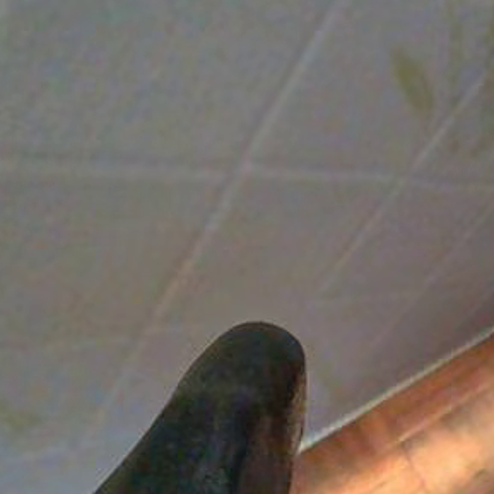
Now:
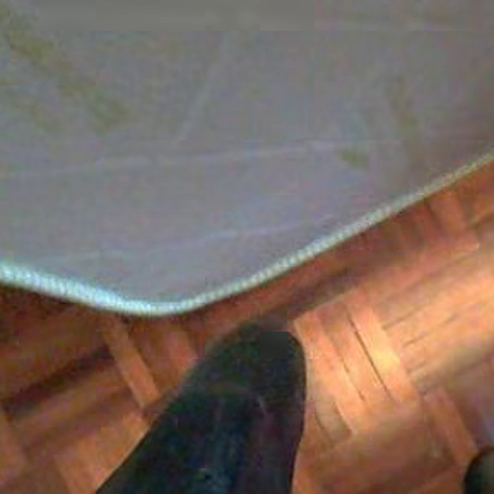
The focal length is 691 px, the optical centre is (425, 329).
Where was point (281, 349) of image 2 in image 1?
on the gripper
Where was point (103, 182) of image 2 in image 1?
[17, 473]
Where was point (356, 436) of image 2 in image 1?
out of view
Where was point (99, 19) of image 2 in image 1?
[10, 360]
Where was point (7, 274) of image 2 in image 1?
out of view
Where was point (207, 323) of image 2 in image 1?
out of view
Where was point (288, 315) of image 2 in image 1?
out of view
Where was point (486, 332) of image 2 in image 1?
out of view
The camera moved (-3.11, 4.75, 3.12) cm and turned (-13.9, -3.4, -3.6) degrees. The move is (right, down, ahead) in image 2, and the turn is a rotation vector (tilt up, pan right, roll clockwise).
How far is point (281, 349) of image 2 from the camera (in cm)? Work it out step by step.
Match in image 1: it moves with the camera, so can't triangulate
Estimated depth ≈ 9.2 cm
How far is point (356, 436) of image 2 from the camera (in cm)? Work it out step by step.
Match in image 1: out of view, so can't triangulate
Estimated depth ≈ 67.4 cm
